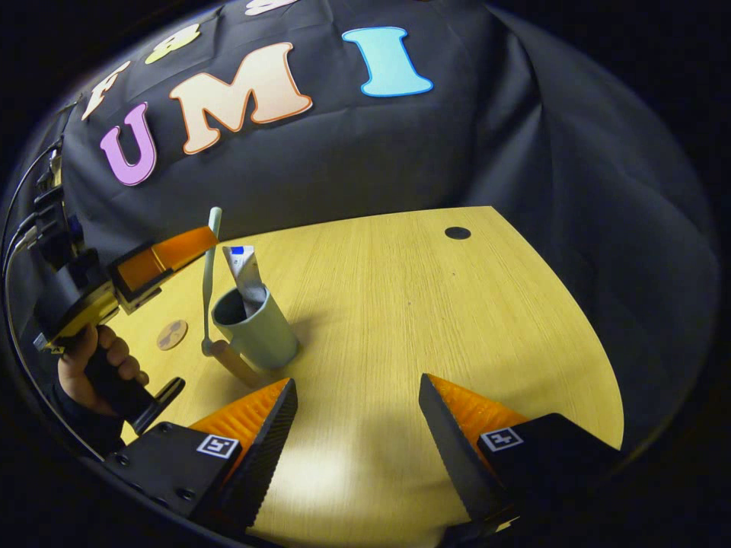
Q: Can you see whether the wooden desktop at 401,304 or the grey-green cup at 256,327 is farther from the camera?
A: The wooden desktop.
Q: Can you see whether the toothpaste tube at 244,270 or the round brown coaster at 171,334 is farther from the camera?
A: The round brown coaster.
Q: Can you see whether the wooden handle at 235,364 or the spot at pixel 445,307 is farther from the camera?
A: The spot at pixel 445,307.
